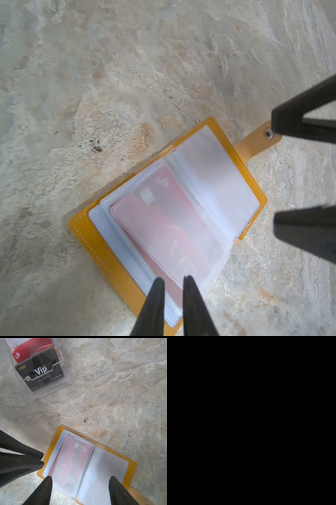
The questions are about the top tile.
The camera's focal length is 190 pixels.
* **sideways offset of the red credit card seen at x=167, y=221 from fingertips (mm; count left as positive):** 3
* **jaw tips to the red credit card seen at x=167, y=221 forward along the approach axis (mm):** 55
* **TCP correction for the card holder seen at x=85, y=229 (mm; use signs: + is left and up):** 57, 3
